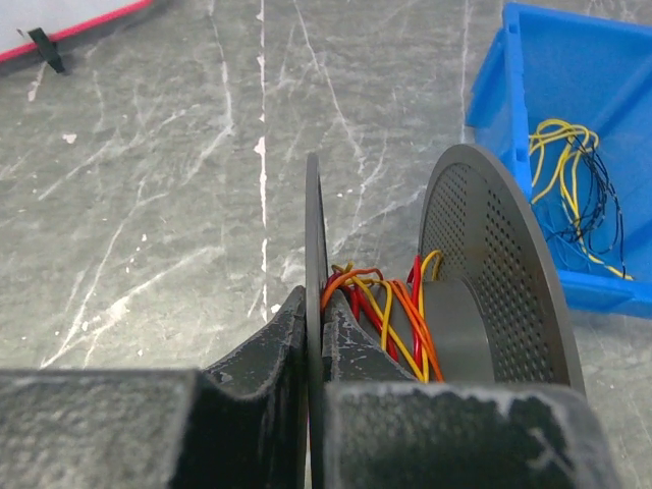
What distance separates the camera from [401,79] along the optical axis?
1.580 ft

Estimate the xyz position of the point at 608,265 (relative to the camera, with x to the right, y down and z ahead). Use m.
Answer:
(0.246, 0.018, 0.373)

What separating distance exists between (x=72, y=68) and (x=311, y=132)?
0.258 metres

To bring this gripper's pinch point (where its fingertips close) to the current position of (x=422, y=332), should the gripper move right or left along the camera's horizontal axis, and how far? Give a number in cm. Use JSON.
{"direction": "right", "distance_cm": 3.6}

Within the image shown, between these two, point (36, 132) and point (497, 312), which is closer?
point (497, 312)

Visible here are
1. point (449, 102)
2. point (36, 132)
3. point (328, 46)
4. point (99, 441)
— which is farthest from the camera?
point (328, 46)

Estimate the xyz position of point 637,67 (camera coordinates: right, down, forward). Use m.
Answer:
(0.286, -0.162, 0.392)

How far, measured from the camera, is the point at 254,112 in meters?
0.447

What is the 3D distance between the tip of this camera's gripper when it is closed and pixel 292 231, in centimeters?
24.0

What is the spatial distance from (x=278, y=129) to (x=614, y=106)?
33.3cm

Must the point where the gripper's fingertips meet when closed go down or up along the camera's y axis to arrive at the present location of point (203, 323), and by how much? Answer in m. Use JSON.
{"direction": "down", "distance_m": 0.043}

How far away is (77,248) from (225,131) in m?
0.169

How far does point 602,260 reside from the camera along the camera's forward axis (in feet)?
1.243

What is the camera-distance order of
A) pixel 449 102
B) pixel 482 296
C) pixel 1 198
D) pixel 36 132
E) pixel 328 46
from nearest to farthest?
pixel 482 296, pixel 1 198, pixel 36 132, pixel 449 102, pixel 328 46

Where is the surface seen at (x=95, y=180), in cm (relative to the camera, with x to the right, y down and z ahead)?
(-20.6, -5.7, 39.8)

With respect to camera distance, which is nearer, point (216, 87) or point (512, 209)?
point (512, 209)

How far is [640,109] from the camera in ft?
1.268

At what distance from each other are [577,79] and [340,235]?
27.7 centimetres

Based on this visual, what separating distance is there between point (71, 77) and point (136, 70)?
0.206ft

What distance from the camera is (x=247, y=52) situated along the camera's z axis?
0.486 meters

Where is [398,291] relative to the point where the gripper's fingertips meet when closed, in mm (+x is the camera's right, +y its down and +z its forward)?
(30, 0, 19)

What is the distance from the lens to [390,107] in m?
0.461

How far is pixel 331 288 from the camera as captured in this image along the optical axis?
139 mm

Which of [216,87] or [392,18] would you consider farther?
[392,18]

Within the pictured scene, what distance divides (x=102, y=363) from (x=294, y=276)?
6.18 inches

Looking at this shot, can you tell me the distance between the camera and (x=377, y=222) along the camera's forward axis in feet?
1.296

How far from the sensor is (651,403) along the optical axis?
33.3 centimetres
